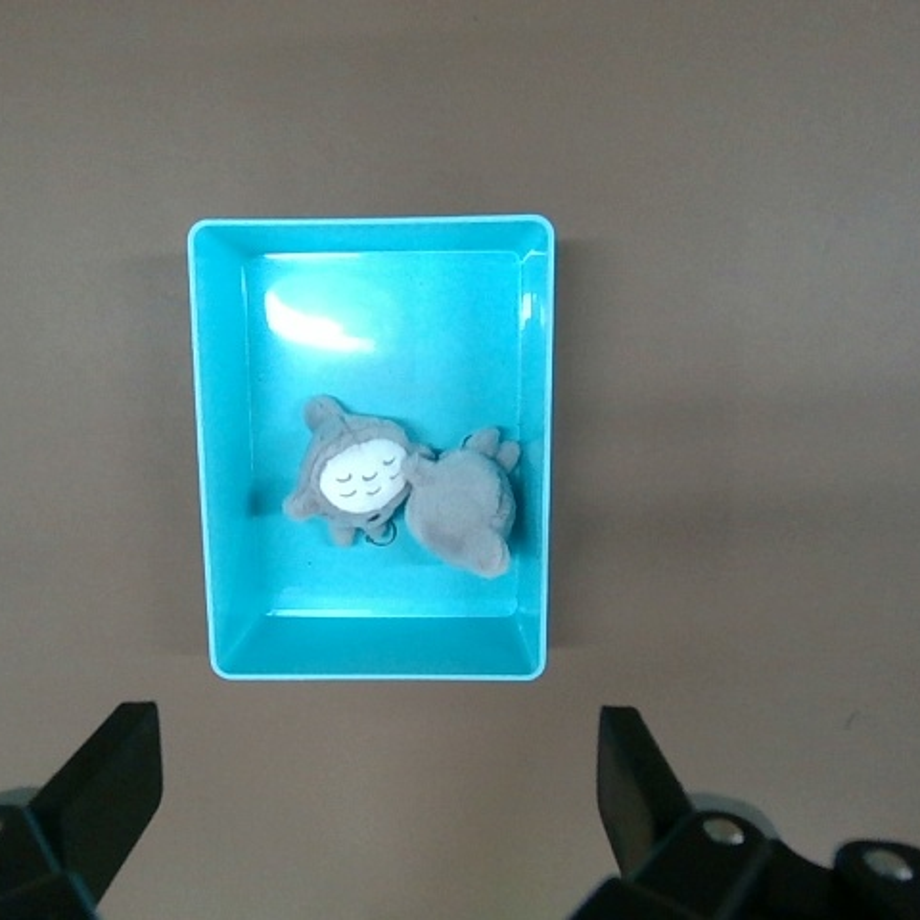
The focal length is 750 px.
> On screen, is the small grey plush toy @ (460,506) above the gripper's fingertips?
yes
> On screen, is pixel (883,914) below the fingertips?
yes
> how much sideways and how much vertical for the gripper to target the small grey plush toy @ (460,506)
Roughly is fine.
right 35 mm, up 1 mm
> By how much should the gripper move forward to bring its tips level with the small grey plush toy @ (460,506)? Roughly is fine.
about 379 mm
